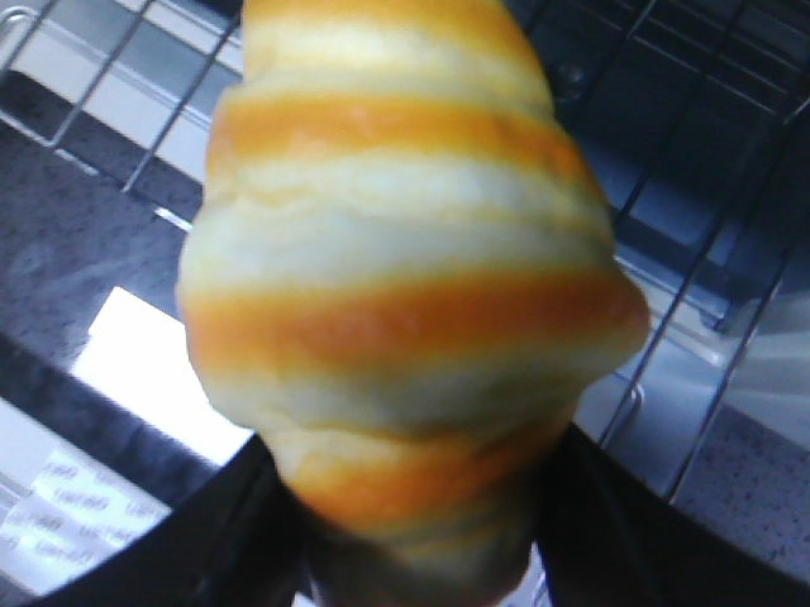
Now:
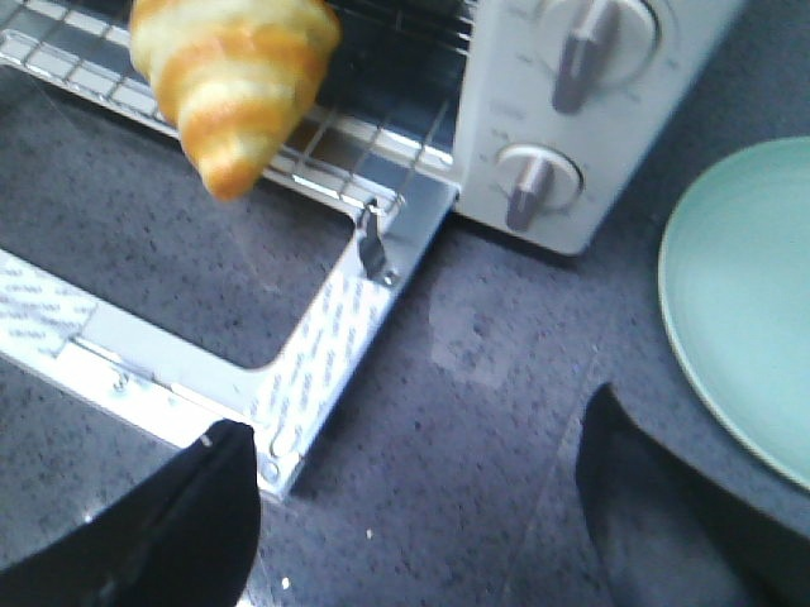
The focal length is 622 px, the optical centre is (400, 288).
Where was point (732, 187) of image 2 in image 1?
out of view
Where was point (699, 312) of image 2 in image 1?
out of view
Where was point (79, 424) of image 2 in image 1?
out of view
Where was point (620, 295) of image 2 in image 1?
out of view
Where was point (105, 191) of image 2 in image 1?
hidden
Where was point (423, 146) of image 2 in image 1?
[686, 296]
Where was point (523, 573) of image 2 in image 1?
out of view
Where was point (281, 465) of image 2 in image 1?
out of view
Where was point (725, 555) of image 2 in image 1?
on the gripper
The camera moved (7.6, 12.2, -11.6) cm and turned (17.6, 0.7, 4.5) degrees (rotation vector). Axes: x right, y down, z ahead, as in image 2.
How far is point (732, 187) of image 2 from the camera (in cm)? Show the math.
Same point in image 1: out of view, so can't triangulate
Depth ≈ 32.8 cm
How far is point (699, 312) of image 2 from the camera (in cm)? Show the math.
Same point in image 1: out of view, so can't triangulate
Depth ≈ 30.7 cm
